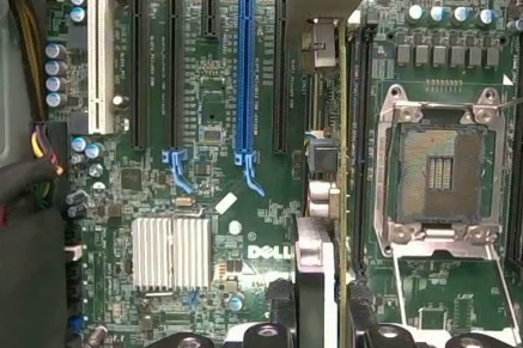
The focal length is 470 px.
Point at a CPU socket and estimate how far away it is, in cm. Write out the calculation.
Position in the image: (439, 152)
Opposite edges: (437, 251), (440, 103)
Size in the image = sqrt((440 - 437)**2 + (251 - 103)**2) = 148 px
True size ~ 8.7 cm
Distance from the camera = focal length * true size / size in the image = 470 * 8.7 / 148 = 27.6 cm
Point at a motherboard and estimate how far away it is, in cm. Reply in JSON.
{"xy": [205, 127], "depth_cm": 27.5}
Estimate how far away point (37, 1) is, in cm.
25.6
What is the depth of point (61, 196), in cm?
26.4
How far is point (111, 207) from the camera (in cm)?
27.6
